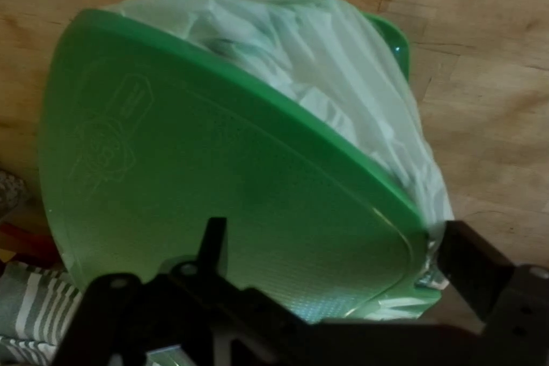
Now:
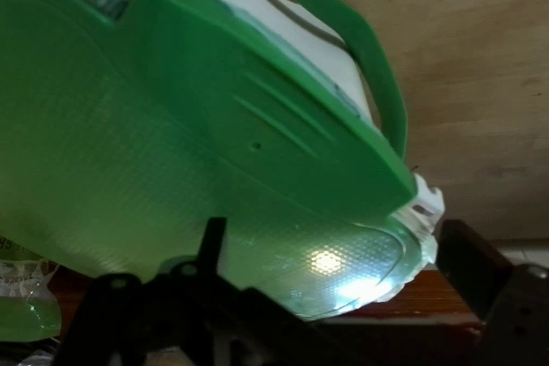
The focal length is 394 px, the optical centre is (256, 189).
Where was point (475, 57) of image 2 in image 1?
hidden
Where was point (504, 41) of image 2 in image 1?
hidden
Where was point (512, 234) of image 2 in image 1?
hidden
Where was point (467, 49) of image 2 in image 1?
hidden
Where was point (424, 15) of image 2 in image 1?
hidden
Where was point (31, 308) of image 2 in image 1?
out of view
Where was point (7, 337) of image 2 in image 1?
out of view
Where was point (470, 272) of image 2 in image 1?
on the gripper
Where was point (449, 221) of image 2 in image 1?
on the gripper
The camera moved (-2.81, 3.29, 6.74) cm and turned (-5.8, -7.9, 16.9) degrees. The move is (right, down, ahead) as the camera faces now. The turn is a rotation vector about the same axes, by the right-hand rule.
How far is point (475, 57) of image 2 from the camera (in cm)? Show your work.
Same point in image 1: hidden, so can't triangulate
Depth ≈ 35.0 cm
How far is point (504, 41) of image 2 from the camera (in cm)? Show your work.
Same point in image 1: hidden, so can't triangulate
Depth ≈ 33.6 cm
